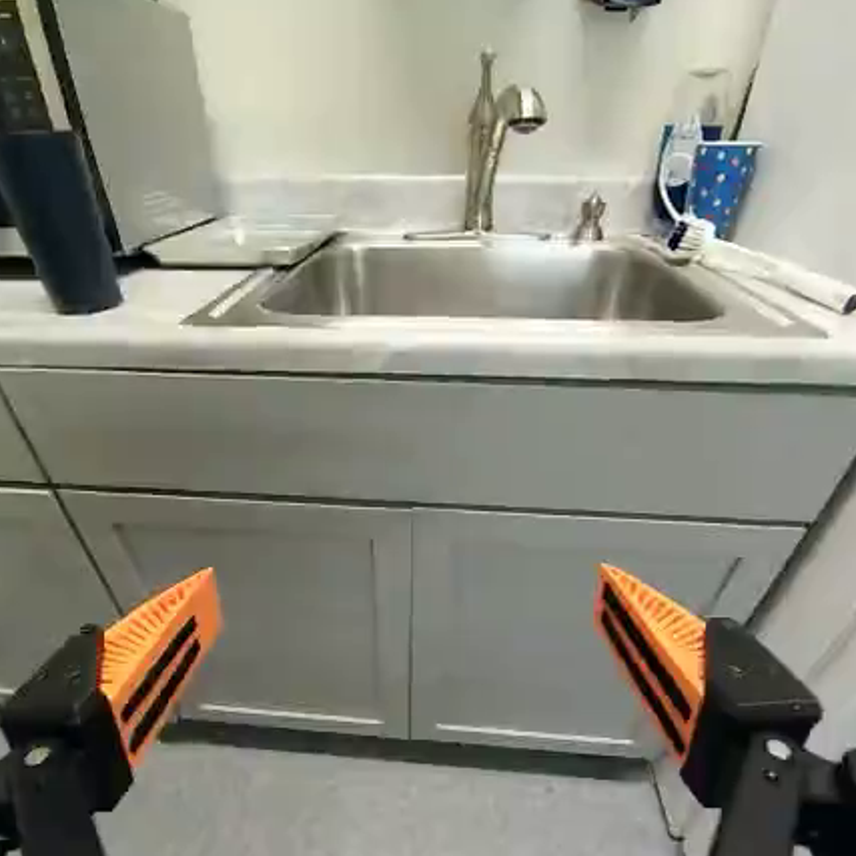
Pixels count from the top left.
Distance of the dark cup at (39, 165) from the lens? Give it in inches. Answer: About 16.1 inches from the camera.
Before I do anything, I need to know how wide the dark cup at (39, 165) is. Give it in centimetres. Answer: About 7.3 centimetres, judging by the image.
